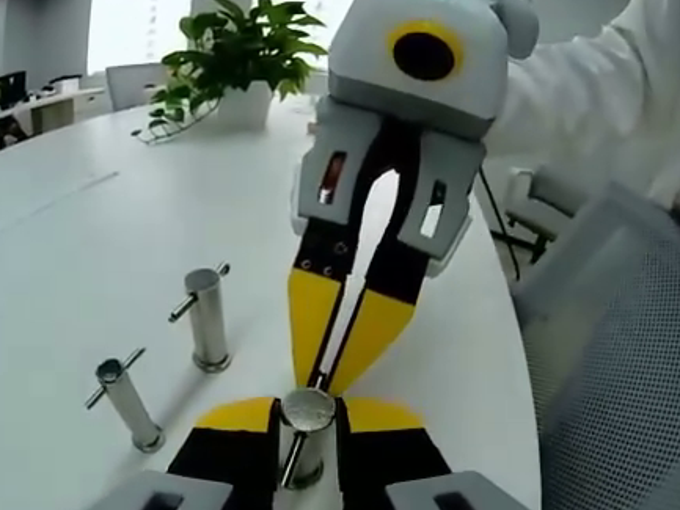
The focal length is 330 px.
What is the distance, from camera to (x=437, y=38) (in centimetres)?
9.3

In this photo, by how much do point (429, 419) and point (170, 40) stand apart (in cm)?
353.4

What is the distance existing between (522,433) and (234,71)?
0.812m

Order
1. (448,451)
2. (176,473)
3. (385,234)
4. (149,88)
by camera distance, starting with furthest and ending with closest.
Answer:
(149,88)
(448,451)
(385,234)
(176,473)

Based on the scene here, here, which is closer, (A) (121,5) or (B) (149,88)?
(B) (149,88)

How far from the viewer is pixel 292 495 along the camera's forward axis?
5.19 inches

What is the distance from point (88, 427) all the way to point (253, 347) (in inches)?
4.78

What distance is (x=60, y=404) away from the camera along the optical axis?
131 mm

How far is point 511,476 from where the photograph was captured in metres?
0.149

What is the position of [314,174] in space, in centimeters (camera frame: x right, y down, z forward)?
(-1.0, -3.4, 13.9)

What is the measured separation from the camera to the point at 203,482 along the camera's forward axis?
5.5 cm

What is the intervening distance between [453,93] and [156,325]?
228 mm

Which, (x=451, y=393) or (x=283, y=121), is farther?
(x=283, y=121)

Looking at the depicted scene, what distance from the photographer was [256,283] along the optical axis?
270 millimetres

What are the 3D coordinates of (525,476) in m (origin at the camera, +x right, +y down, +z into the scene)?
(0.119, 0.134, 0.148)

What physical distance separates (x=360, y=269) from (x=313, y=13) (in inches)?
99.16

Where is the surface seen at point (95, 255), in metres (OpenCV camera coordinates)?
(-0.233, 0.000, 0.257)

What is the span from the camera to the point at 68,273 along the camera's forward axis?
0.226m

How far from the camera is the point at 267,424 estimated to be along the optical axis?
0.090 m

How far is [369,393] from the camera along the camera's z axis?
0.196 metres

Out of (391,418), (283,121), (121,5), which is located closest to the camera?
(391,418)

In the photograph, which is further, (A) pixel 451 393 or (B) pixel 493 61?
(A) pixel 451 393

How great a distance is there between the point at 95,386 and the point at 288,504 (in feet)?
0.438
